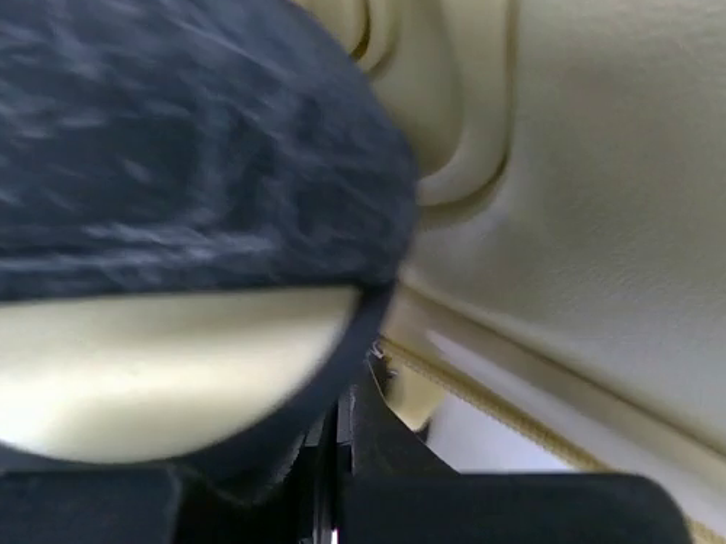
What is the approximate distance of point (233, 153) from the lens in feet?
0.175

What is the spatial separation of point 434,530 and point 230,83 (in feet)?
0.132

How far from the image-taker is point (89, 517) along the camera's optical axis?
0.110 ft

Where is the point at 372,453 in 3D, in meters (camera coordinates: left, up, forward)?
(-0.001, -0.027, 0.086)

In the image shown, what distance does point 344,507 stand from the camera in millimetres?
34

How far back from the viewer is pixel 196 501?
0.038 m

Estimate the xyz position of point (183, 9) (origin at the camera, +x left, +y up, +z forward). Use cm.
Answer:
(1.5, 2.2, 5.0)

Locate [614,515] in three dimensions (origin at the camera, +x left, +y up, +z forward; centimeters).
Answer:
(-1.5, -1.4, 3.3)

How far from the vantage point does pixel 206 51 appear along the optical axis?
51 millimetres

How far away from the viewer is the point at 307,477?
0.248 feet

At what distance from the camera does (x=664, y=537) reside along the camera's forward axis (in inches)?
1.30

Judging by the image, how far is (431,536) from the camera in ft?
0.107

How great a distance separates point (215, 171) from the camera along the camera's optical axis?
0.053 m

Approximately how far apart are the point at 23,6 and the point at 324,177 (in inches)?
1.10

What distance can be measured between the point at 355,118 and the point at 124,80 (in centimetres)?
2.1
